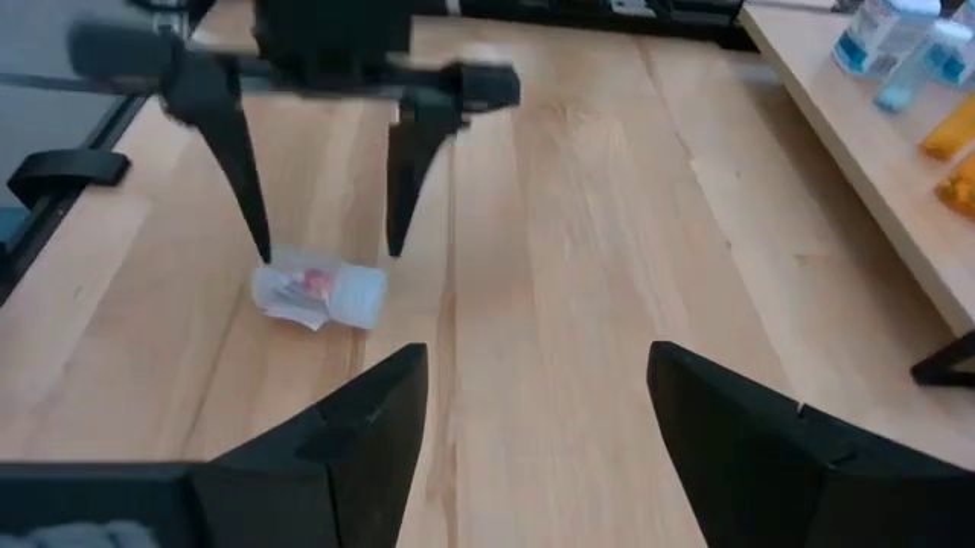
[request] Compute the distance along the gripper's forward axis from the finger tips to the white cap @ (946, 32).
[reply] 28.6 cm.
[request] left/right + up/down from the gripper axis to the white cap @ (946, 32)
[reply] Right by 30.9 cm, up by 9.5 cm.
